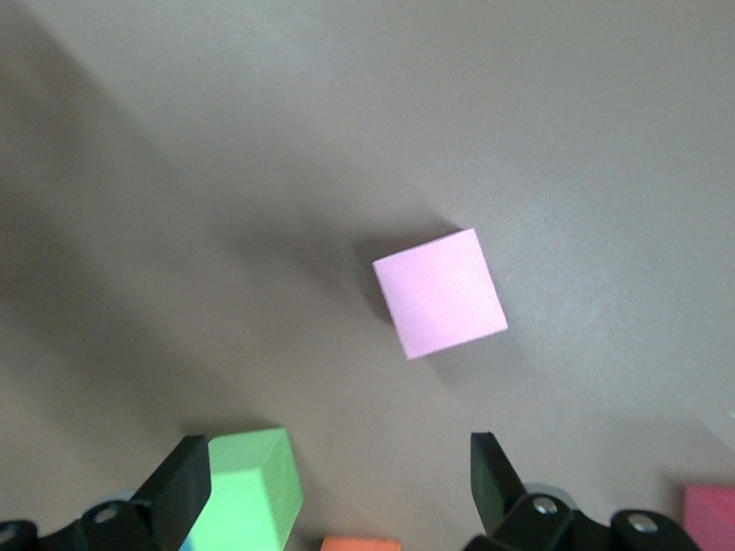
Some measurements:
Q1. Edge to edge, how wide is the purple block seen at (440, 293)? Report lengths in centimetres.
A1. 5.6 cm.

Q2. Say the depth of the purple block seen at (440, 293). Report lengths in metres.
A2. 0.241 m.

